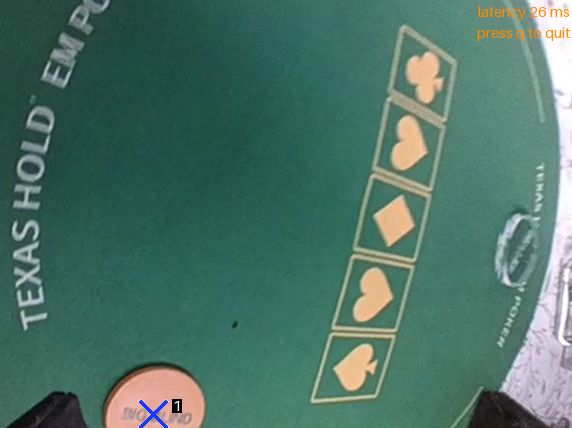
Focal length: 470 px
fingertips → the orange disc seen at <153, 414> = 5.0 in.
